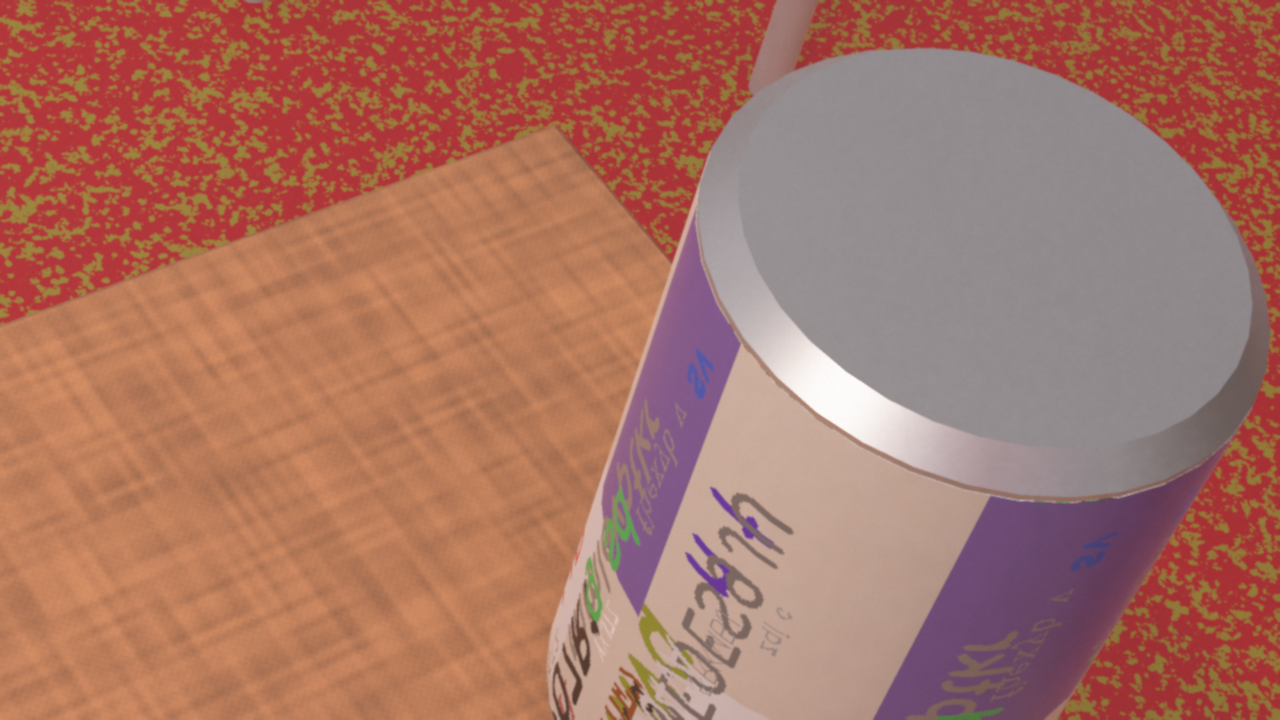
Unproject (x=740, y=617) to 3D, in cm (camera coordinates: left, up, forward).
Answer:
(-1.3, -3.3, 32.8)

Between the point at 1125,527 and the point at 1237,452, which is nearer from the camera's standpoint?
the point at 1125,527

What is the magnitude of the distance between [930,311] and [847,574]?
3.4cm

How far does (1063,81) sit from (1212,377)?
0.165 ft

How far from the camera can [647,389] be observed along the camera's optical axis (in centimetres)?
33.4

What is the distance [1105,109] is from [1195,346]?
4.0 cm

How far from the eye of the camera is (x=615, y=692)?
359 millimetres

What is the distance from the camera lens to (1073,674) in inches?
13.47

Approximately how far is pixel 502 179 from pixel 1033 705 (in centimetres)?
16.1

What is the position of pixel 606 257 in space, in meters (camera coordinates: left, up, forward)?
(0.006, 0.018, 0.452)

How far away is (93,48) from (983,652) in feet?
5.017

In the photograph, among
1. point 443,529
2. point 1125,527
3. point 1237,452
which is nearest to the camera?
point 1125,527

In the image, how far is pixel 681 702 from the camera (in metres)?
0.346

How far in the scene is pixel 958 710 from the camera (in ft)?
1.090

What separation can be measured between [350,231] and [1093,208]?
16.1 centimetres

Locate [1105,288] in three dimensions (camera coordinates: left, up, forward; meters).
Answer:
(-0.057, 0.009, 0.315)

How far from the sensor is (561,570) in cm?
40.7

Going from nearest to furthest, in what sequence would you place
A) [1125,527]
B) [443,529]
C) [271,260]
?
[1125,527] → [443,529] → [271,260]

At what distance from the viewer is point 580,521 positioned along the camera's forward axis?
1.358 feet

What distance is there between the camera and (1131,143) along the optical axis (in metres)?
0.333

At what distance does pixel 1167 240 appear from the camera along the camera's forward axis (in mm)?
322

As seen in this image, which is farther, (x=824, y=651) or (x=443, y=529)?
(x=443, y=529)
